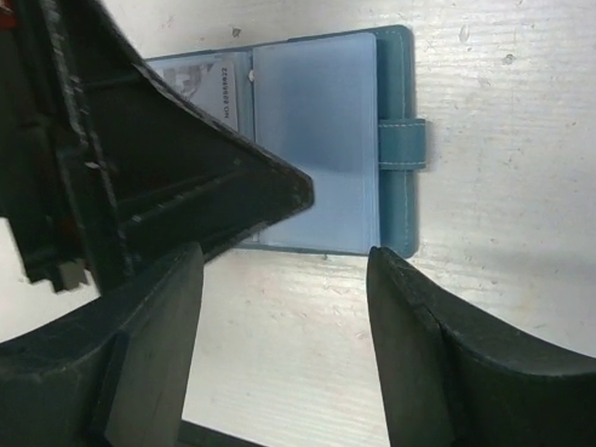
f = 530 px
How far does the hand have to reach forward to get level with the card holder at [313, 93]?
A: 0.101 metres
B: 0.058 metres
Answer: A
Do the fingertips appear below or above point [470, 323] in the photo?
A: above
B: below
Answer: A
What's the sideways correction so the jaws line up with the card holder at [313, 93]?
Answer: Right by 0.012 metres.
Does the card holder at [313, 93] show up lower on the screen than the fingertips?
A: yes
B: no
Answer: B
